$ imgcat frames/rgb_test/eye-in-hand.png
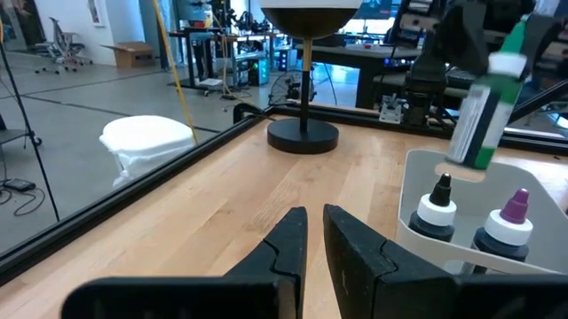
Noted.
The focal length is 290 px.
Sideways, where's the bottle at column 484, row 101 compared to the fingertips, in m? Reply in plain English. 0.15 meters right.
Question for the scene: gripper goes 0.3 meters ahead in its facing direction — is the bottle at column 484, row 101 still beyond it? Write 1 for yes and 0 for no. 0
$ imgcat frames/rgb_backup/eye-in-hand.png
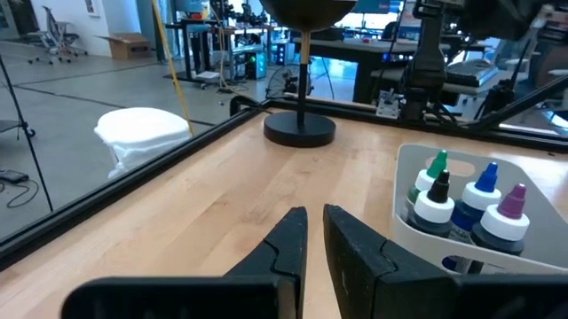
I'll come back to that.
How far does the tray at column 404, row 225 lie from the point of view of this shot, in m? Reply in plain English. The camera is 0.23 meters from the tray at column 404, row 225.
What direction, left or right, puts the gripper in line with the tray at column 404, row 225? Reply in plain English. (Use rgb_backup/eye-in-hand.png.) Hmm, right.
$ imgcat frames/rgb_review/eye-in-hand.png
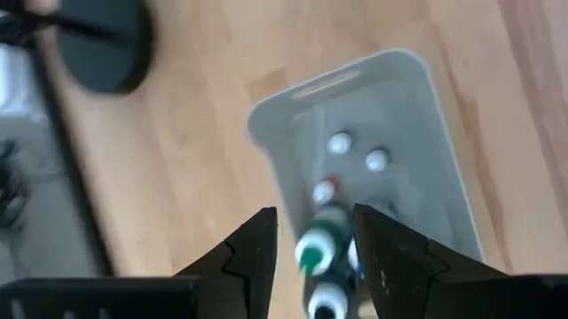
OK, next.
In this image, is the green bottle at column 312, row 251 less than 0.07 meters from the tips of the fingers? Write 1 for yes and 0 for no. 0
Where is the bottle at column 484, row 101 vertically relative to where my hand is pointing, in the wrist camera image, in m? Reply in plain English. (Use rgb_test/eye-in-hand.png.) Jog 0.02 meters up.
